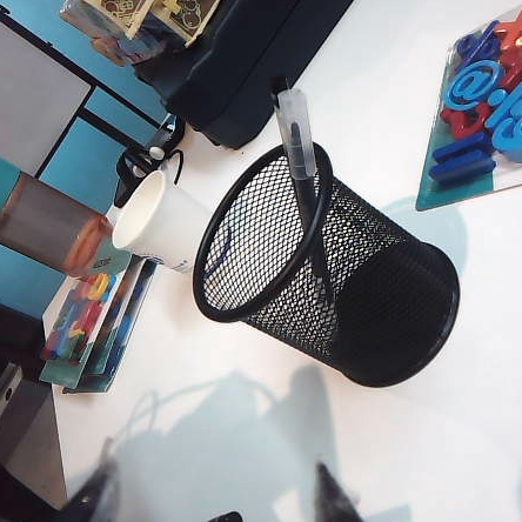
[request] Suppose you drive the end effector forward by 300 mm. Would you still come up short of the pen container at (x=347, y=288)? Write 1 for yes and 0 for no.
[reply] 0
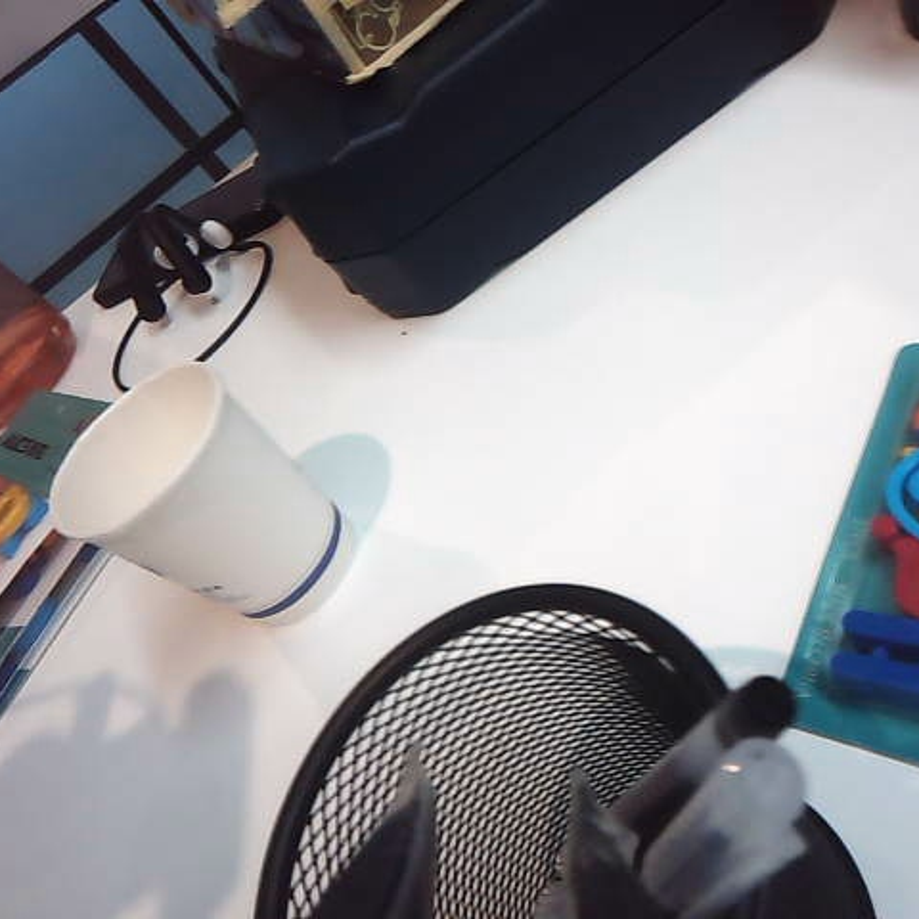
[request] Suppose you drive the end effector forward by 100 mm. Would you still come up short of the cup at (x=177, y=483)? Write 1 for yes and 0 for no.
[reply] 1
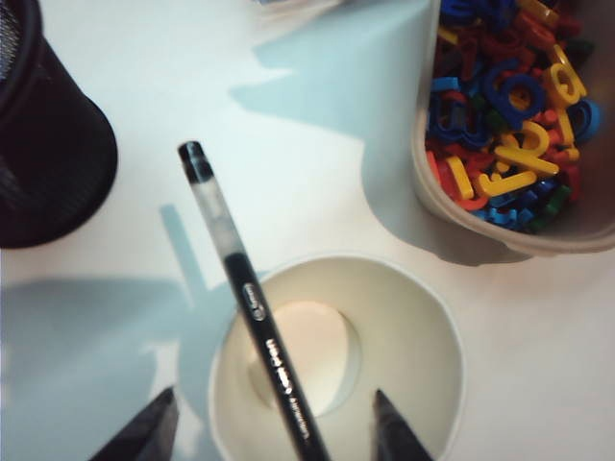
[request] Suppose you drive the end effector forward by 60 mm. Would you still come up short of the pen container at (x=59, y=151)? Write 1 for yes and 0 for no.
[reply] 1
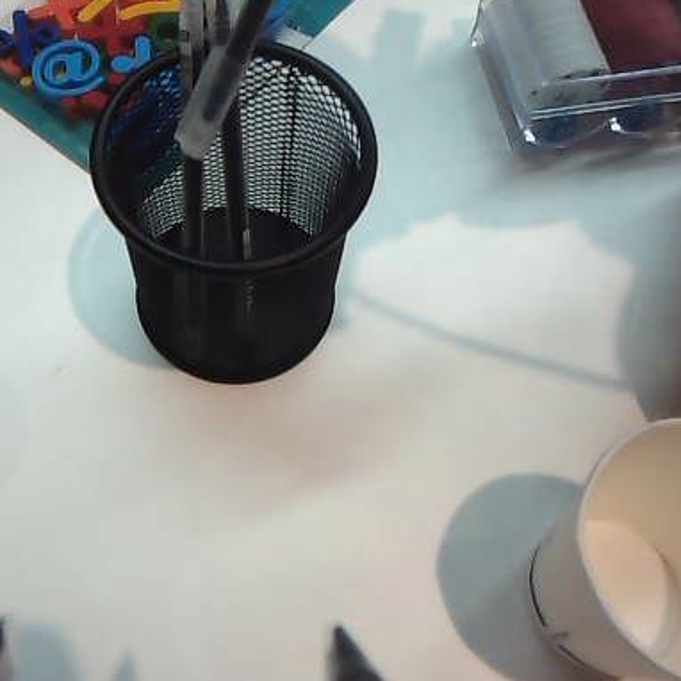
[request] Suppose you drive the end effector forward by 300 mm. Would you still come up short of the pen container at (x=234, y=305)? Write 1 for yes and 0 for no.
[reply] 0
